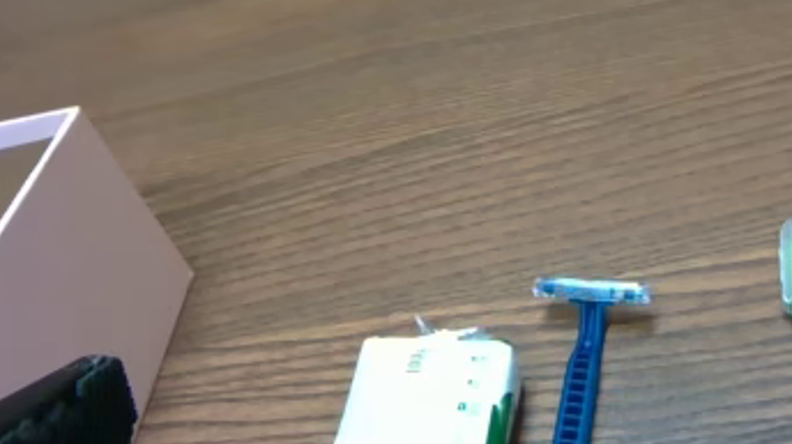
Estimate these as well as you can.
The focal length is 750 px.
**Can you tell me the distance from the gripper's fingers to the blue razor at (597, 295)?**
197 mm

